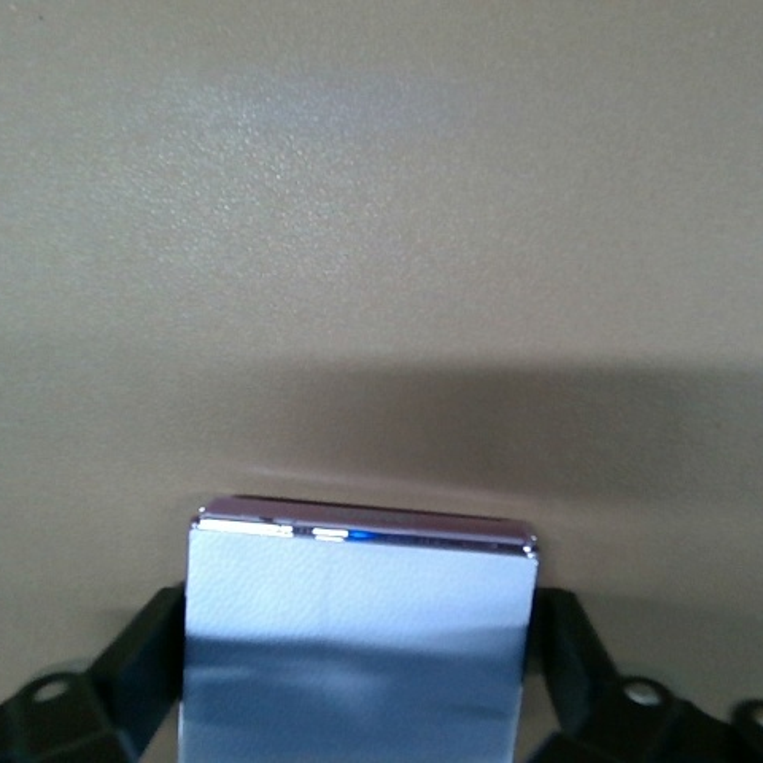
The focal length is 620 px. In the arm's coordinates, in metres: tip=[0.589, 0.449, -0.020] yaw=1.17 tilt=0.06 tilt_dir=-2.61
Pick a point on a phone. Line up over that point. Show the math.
Phone: pixel (361, 636)
Going straight down, the gripper lands at: (375, 607)
Gap right in the picture ≈ 0.000 m
Gap up in the picture ≈ 0.007 m (as if seen from straight overhead; perspective puts the point's pixel below the landing spot)
Picture right, in the arm's axes = (cos(yaw), sin(yaw)) = (cos(1.17), sin(1.17)) = (0.390, 0.921)
Picture up, in the arm's axes = (-sin(yaw), cos(yaw)) = (-0.921, 0.390)
Move = gap right × picture right + gap up × picture up = 0.000 × (0.390, 0.921) + 0.007 × (-0.921, 0.390) = (-0.006, 0.003) m
Target = tip + move = (0.589, 0.449) + (-0.006, 0.003) = (0.583, 0.452) m
Length of the move = √((-0.006)² + 0.003²) = 0.007 m
Lined up to begin with (within 0.02 m)? 0.007 < 0.02, so yes
